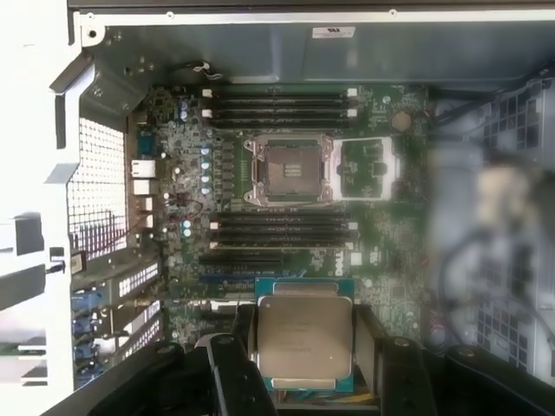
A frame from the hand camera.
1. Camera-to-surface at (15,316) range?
0.395 m.
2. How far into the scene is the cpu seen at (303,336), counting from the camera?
0.155 m, roughly.
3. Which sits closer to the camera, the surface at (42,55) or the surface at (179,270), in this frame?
I'd say the surface at (42,55).
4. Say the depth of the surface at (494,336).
About 0.346 m from the camera.
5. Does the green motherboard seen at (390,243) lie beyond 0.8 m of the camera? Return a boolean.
False
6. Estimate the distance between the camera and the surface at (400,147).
It's 0.361 m away.
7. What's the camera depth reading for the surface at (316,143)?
Around 0.360 m.
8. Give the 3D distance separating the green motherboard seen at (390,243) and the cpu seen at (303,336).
Estimated: 0.241 m.
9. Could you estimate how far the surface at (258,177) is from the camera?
0.363 m.
